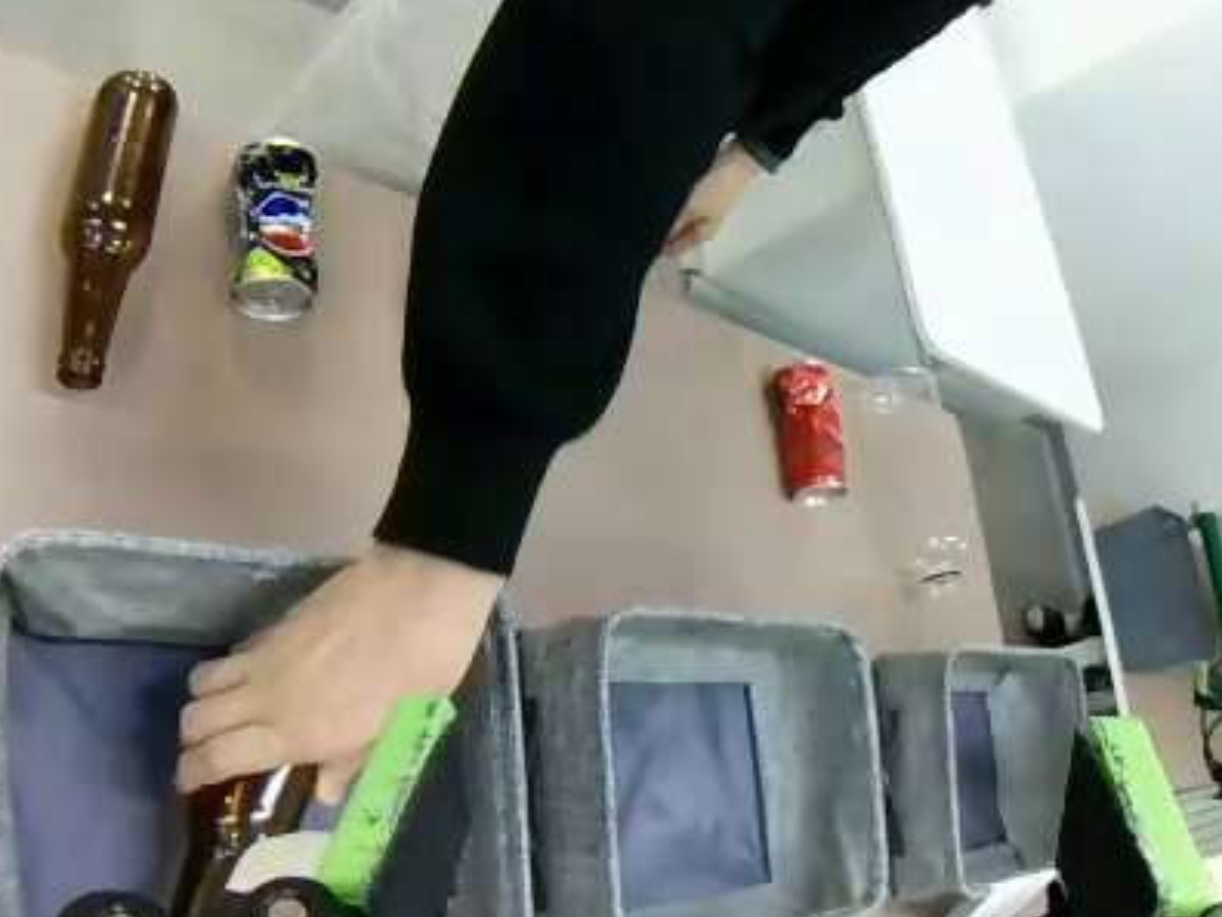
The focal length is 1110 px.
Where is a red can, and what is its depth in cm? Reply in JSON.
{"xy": [810, 430], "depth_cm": 94.6}
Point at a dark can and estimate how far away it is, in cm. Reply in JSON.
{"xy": [270, 233], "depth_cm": 60.4}
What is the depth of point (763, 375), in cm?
100.3
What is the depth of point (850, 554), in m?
1.01
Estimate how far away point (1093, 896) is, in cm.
11.7
